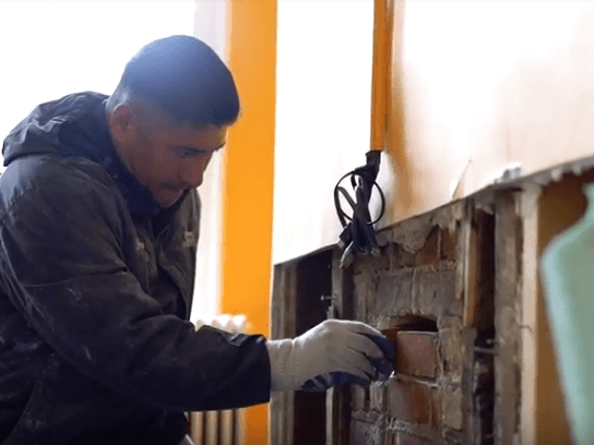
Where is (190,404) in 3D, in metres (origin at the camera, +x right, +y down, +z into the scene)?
(-0.16, 0.28, 1.26)

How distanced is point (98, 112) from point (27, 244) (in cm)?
32

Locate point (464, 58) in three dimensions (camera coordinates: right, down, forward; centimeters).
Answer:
(23, -23, 115)

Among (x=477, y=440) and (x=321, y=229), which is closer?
(x=477, y=440)

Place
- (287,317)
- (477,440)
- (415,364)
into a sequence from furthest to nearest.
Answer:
(287,317) > (415,364) > (477,440)

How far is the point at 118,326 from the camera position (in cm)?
124

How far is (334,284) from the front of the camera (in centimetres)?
189

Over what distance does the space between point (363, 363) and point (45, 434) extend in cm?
53

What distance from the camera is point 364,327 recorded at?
1341 mm

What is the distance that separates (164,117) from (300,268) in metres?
0.87

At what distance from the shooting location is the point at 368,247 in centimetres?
149

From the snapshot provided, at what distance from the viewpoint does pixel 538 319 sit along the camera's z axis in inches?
38.8

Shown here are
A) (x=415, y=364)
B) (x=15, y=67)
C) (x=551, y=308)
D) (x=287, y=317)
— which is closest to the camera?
(x=551, y=308)

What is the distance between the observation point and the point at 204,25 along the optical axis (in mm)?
3223

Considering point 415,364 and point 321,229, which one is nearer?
point 415,364

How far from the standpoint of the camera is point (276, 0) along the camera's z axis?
3.15m

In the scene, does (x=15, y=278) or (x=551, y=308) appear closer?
(x=551, y=308)

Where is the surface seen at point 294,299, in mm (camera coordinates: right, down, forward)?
(-7, 204, 2215)

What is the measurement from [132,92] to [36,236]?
1.06 feet

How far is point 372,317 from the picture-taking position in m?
1.66

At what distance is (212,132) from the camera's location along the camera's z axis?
1.48 metres

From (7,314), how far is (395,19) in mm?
837

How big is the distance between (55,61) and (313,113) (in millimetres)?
1419
